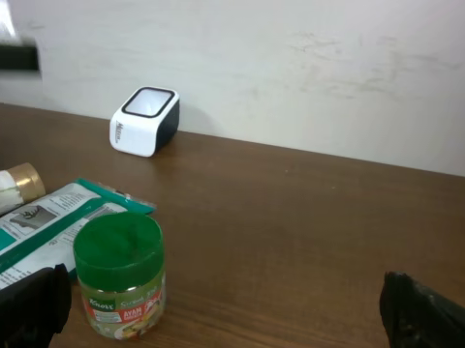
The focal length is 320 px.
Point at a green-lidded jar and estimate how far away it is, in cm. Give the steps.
Location: (118, 241)
Opposite edges: (80, 282), (164, 270)
Apparent size = sqrt((164 - 80)^2 + (282 - 270)^2) = 85 px
Actual size ≈ 6.1 cm
Depth = focal length * actual size / apparent size = 320 * 6.1 / 85 = 23.0 cm
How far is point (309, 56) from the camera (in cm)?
53.5
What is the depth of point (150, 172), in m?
0.497
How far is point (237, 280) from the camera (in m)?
0.318
